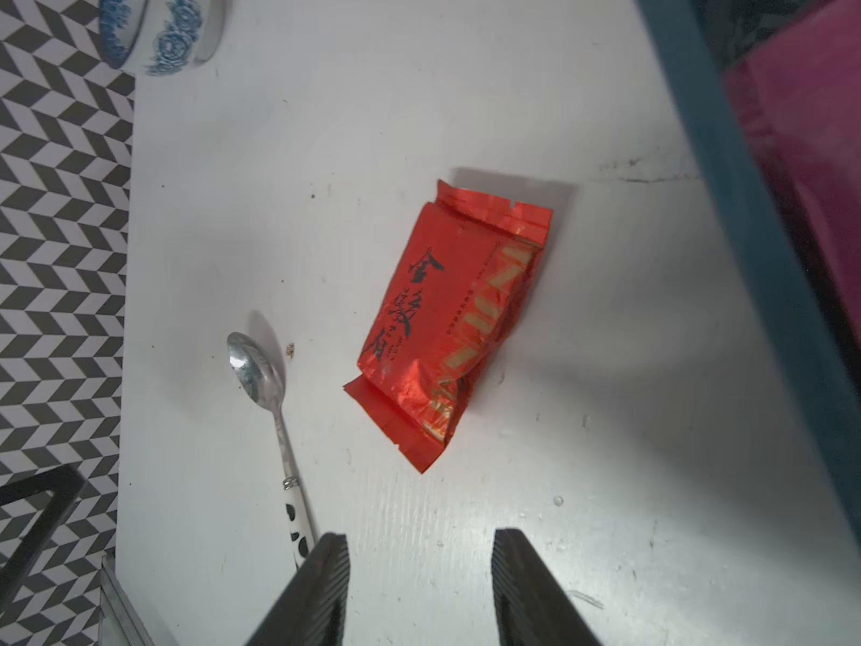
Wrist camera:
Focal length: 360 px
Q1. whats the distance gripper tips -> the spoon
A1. 17.3 centimeters

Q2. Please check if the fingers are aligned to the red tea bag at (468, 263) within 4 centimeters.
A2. nope

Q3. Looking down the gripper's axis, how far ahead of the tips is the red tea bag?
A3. 6.1 centimeters

